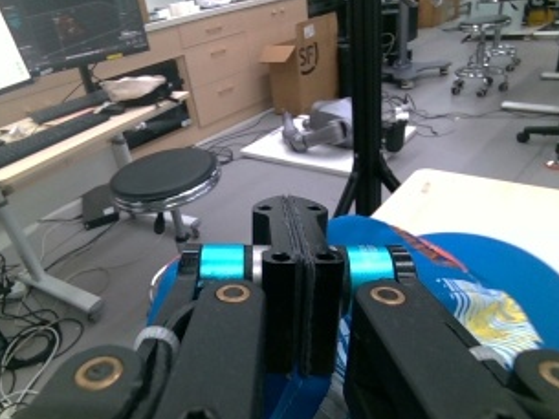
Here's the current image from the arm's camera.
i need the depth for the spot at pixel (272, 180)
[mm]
2174 millimetres.
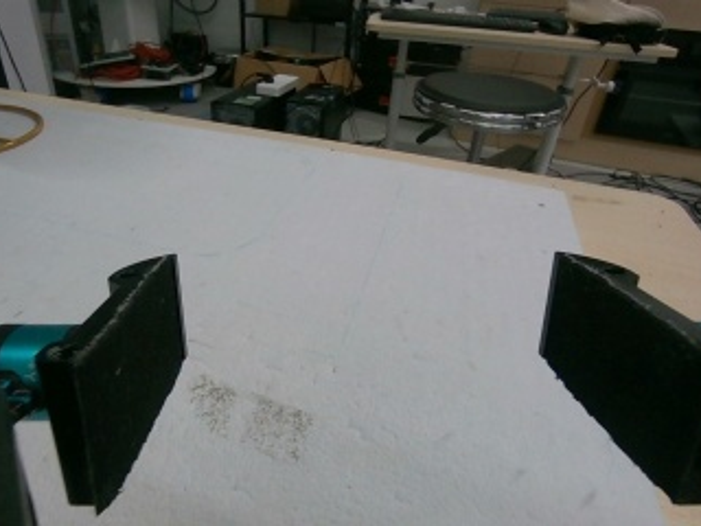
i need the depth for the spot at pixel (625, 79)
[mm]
2103 millimetres.
